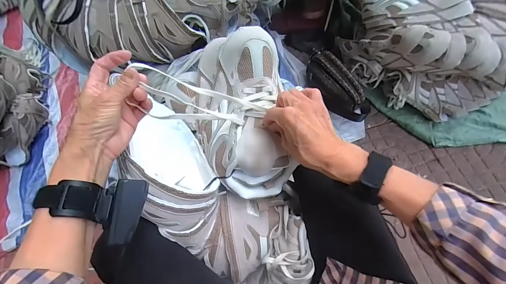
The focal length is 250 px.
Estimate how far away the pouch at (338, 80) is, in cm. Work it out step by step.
Edge pixels: (309, 56), (365, 118)
Physical size ≈ 26.6 cm
Size in the image = √((365 − 309)² + (118 − 56)²) = 84 px
Distance = focal length × physical size / size in the image = 250 × 26.6 / 84 = 79.2 cm
